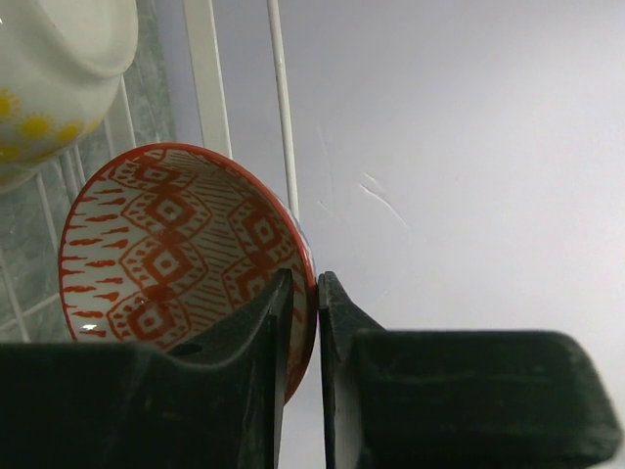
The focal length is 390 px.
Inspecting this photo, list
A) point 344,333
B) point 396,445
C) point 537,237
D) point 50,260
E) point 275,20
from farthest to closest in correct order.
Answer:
point 537,237, point 275,20, point 50,260, point 344,333, point 396,445

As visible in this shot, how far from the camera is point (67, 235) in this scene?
0.172 meters

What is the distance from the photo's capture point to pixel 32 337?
0.675 feet

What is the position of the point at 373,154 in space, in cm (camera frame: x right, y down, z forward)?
(6.7, -8.9, 42.4)

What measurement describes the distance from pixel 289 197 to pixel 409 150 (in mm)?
144

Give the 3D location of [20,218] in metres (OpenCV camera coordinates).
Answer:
(-0.153, -0.008, 0.202)

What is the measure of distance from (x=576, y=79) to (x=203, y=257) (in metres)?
0.419

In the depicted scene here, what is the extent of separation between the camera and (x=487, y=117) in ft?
1.324

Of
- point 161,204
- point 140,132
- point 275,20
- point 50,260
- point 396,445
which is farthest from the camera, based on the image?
point 275,20

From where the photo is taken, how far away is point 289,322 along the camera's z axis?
0.142 m

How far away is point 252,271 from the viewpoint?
180mm

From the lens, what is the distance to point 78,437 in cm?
3.0

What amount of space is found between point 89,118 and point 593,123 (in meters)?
0.468

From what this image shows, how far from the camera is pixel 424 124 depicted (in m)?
0.411

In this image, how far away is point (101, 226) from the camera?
0.573 feet

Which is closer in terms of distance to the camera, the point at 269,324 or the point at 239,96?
the point at 269,324

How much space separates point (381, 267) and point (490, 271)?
129 millimetres

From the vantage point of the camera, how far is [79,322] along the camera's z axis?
17.5 centimetres

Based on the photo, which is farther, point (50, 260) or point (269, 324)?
point (50, 260)

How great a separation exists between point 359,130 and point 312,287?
0.310 m

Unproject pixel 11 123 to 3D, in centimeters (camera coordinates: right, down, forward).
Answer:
(-7.7, -2.8, 9.8)

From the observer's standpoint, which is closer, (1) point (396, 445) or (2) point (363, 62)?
(1) point (396, 445)

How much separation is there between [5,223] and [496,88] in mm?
427
